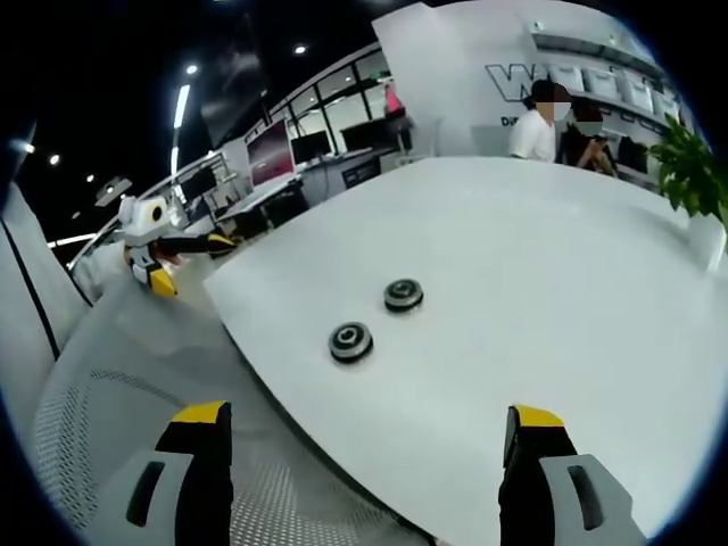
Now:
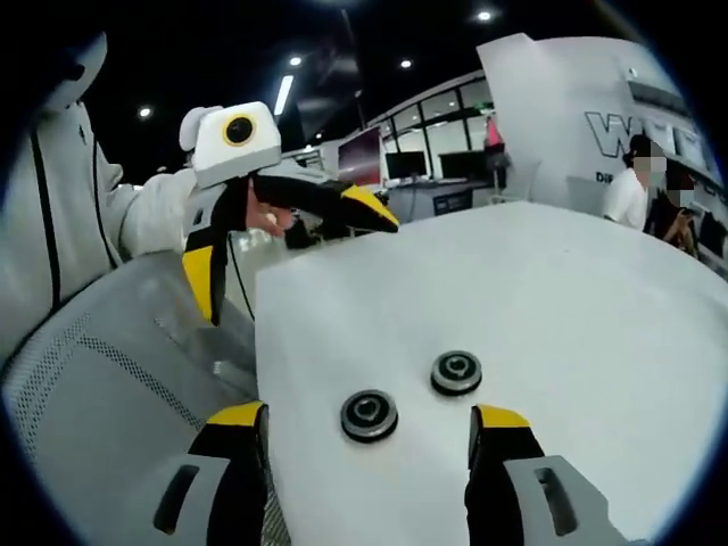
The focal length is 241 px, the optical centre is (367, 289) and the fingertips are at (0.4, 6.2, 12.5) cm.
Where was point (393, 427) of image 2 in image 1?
[370, 343]
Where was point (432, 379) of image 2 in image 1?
[386, 302]
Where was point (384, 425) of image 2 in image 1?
[363, 344]
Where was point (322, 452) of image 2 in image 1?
[321, 377]
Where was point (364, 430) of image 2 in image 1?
[349, 351]
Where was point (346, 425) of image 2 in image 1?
[334, 352]
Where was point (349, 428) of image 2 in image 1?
[337, 353]
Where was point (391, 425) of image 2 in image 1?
[369, 342]
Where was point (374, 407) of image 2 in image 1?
[352, 333]
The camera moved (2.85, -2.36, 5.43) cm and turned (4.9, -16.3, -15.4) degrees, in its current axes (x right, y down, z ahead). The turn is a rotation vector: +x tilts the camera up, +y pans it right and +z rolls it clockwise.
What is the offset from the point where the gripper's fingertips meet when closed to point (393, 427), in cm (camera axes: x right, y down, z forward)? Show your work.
Same point in image 1: (370, 343)
Lens distortion: too large to triangulate
Depth by eye ≈ 15.1 cm
Right of the camera ≈ 1.9 cm
Down from the camera ≈ 9.8 cm
From the fingertips = (right, down, depth) − fingertips = (1.9, 9.8, 15.1) − (0.4, 6.2, 12.5) = (1.5, 3.6, 2.6) cm
Between the fingers? no
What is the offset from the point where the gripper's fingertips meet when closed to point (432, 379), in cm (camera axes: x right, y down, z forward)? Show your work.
Same point in image 1: (386, 302)
Lens distortion: too large to triangulate
Depth by eye ≈ 18.5 cm
Right of the camera ≈ 5.5 cm
Down from the camera ≈ 7.5 cm
From the fingertips = (right, down, depth) − fingertips = (5.5, 7.5, 18.5) − (0.4, 6.2, 12.5) = (5.1, 1.3, 6.0) cm
Between the fingers? no
